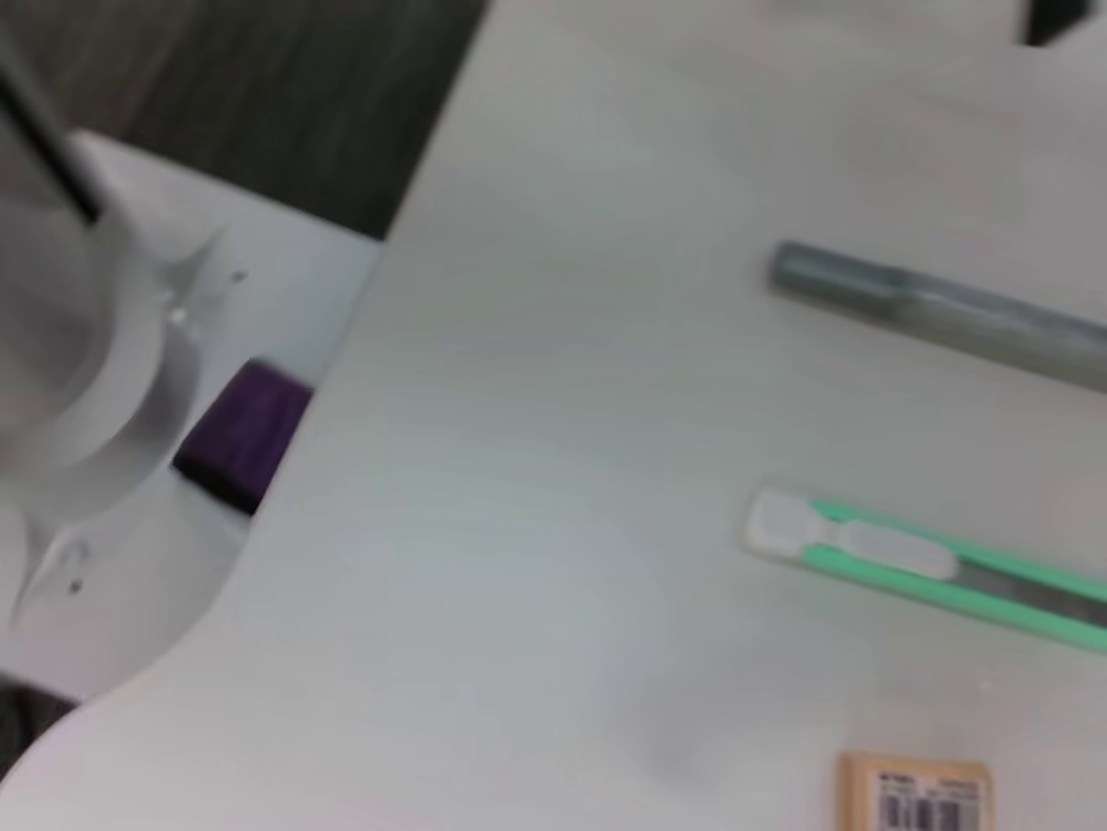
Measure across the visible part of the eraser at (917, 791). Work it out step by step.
Physical size ≈ 3.5 cm
Edges: (838, 791), (993, 791)
Size in pixels = 993 − 838 = 155 px
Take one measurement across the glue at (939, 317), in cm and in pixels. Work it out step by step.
Physical size ≈ 1.6 cm
Edges: (933, 342), (950, 282)
Size in pixels = √((950 − 933)² + (342 − 282)²) = 62 px
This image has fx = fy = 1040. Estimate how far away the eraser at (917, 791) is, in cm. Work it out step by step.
Distance from the camera = focal length × physical size ÷ size in pixels = 1040 × 3.5 ÷ 155 = 23.5 cm
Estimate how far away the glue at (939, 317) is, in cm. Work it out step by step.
Distance from the camera = focal length × physical size ÷ size in pixels = 1040 × 1.6 ÷ 62 = 26.8 cm
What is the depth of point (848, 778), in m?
0.241
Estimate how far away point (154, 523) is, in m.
0.729
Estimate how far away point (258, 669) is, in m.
0.238
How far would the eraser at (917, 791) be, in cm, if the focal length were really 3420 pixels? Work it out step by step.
Distance from the camera = focal length × physical size ÷ size in pixels = 3420 × 3.5 ÷ 155 = 77.2 cm
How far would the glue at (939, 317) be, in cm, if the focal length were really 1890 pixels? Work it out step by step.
Distance from the camera = focal length × physical size ÷ size in pixels = 1890 × 1.6 ÷ 62 = 48.8 cm
